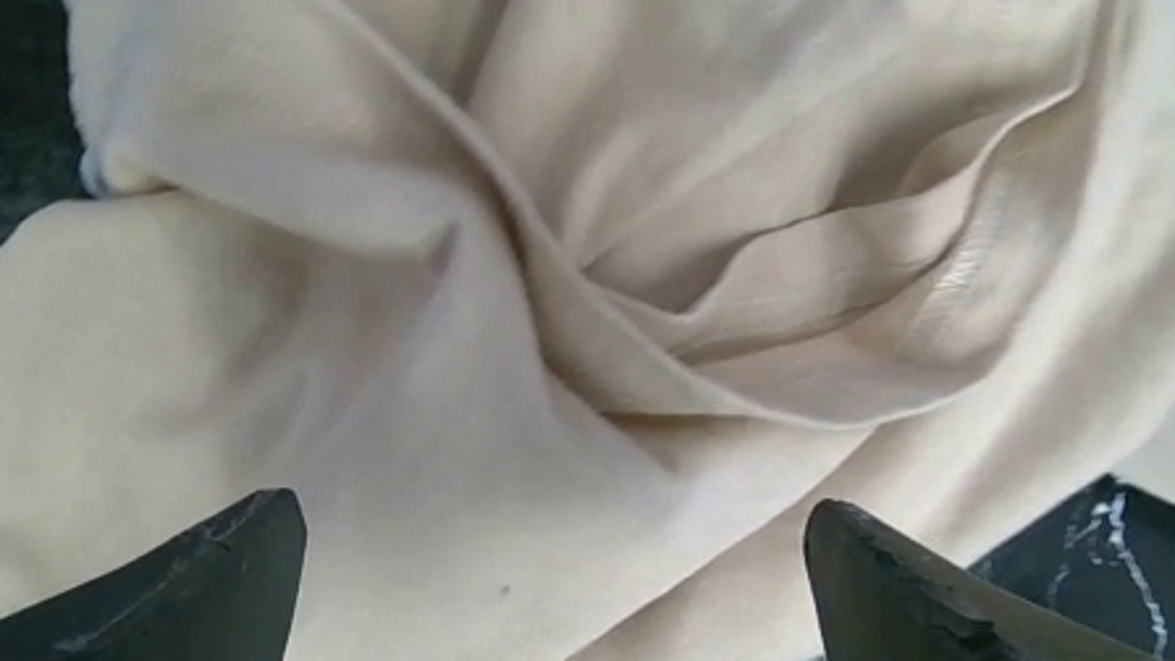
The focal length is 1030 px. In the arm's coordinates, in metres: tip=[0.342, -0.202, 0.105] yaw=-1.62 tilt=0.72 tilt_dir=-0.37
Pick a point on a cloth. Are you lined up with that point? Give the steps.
Cloth: pixel (636, 158)
Going straight down, the gripper lands at: (453, 407)
Error right in the picture: about 0.029 m
Error up in the picture: about 0.056 m
Picture right, in the arm's axes = (cos(yaw), sin(yaw)) = (cos(-1.62), sin(-1.62)) = (-0.049, -0.999)
Picture up, in the arm's axes = (-sin(yaw), cos(yaw)) = (0.999, -0.049)
Move = error right * picture right + error up * picture up = 0.029 * (-0.049, -0.999) + 0.056 * (0.999, -0.049) = (0.055, -0.032) m
New position = tip + move = (0.342, -0.202) + (0.055, -0.032) = (0.397, -0.234) m
Length of the move = sqrt(0.055^2 + (-0.032)^2) = 0.064 m
Lined up (within 0.02 m)? 0.064 >= 0.02, so no
